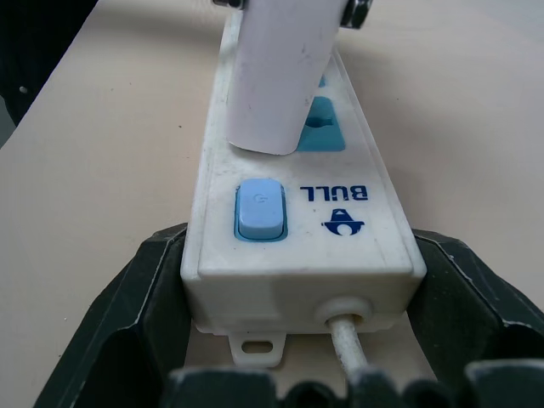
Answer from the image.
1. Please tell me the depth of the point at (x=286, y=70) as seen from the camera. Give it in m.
about 0.076 metres
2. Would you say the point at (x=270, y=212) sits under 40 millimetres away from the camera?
no
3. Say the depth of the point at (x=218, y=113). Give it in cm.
about 11.1 centimetres
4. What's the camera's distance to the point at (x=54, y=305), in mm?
about 90 millimetres
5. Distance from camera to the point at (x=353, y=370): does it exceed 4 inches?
no
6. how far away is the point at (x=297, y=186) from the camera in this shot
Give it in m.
about 0.088 metres
